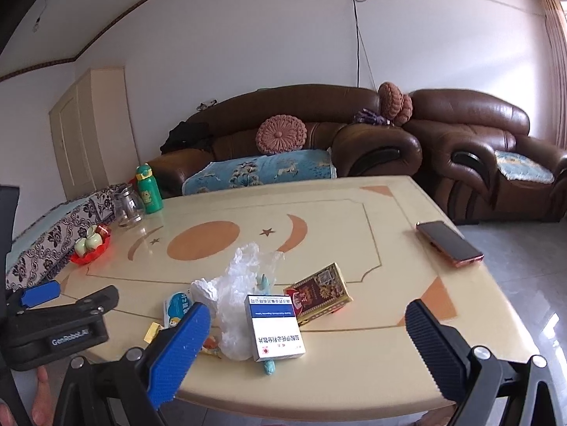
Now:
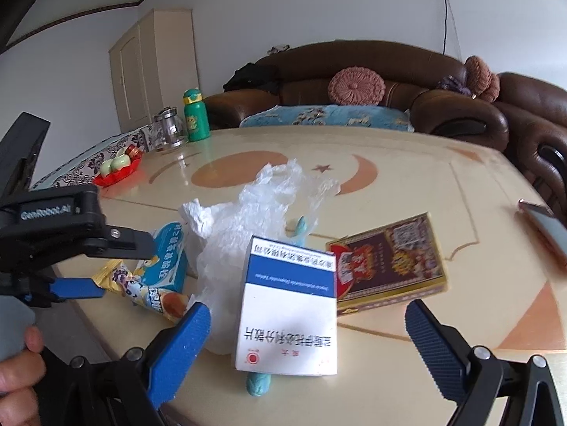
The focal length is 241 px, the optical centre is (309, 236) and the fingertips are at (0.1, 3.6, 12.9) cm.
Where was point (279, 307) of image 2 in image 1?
[270, 325]
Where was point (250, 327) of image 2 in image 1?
[260, 337]
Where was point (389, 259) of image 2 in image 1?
[318, 291]
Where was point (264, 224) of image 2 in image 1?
[248, 286]
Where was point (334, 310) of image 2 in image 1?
[296, 323]
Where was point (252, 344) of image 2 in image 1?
[263, 344]
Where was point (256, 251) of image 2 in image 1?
[252, 302]
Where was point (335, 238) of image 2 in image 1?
[288, 284]
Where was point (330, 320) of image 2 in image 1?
[296, 327]
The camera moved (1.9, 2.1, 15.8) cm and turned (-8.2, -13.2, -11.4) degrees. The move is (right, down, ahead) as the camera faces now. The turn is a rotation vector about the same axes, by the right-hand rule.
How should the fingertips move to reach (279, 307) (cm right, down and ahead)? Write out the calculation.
Same point in image 1: (270, 325)
Lens distortion: too large to triangulate
Estimated depth ≈ 13.6 cm
Right of the camera ≈ -1.8 cm
Down from the camera ≈ 4.2 cm
Offset = (right, down, depth) − fingertips = (-1.8, 4.2, 13.6) − (0.1, 3.6, 12.9) = (-1.9, 0.6, 0.7) cm
Between the fingers? maybe
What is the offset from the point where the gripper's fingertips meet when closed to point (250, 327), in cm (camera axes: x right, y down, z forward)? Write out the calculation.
Same point in image 1: (260, 337)
Lens distortion: too large to triangulate
Estimated depth ≈ 12.3 cm
Right of the camera ≈ -3.2 cm
Down from the camera ≈ 5.0 cm
Offset = (right, down, depth) − fingertips = (-3.2, 5.0, 12.3) − (0.1, 3.6, 12.9) = (-3.3, 1.4, -0.6) cm
Between the fingers? maybe
